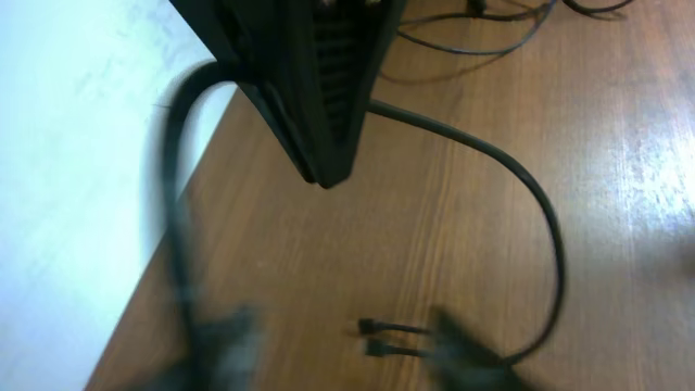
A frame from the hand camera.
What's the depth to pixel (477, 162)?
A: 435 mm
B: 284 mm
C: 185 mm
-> A: 435 mm
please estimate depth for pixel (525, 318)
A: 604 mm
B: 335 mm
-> B: 335 mm
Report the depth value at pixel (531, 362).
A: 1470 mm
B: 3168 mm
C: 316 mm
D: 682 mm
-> C: 316 mm
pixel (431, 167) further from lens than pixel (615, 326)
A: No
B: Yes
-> B: Yes
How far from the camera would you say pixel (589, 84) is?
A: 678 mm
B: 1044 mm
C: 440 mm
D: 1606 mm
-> C: 440 mm
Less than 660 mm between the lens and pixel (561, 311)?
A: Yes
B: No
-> A: Yes
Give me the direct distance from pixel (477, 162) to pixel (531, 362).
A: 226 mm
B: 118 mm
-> A: 226 mm
